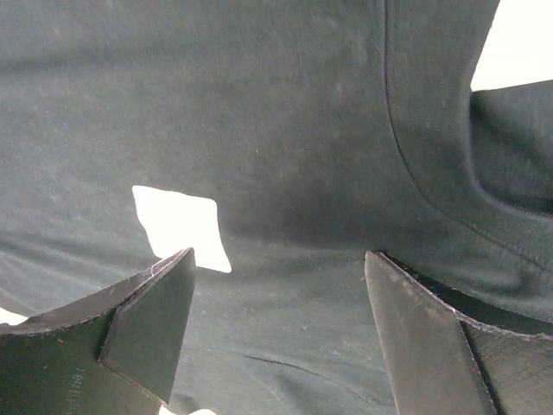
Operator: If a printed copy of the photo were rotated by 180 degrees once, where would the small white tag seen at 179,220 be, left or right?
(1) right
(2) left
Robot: (1) right
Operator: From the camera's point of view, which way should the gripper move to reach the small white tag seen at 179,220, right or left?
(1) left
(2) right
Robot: (1) left
